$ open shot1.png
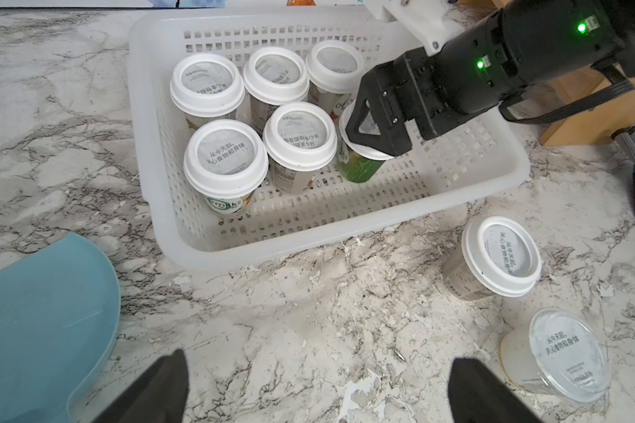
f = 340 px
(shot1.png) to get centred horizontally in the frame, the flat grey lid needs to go left.
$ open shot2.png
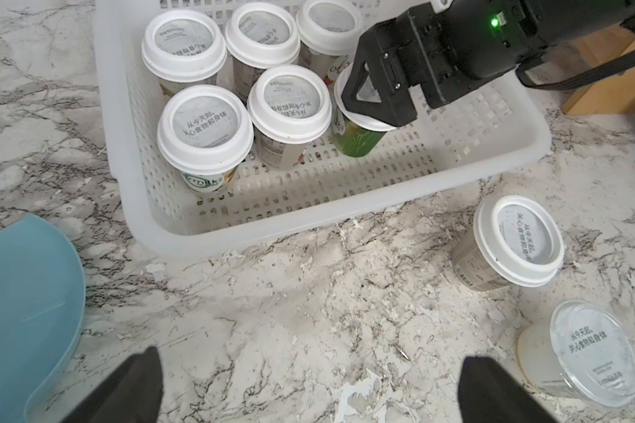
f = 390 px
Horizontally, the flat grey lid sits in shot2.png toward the right.
